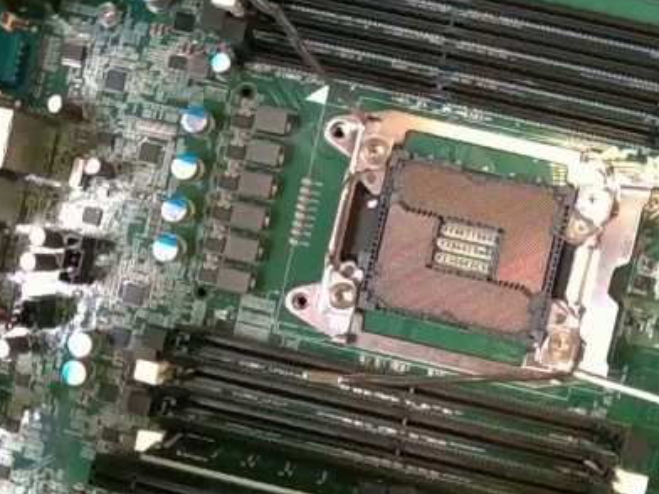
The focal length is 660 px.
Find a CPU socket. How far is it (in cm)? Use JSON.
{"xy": [444, 244], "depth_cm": 21.2}
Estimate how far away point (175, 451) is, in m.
0.194
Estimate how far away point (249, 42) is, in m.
0.203
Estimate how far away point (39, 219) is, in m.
0.219
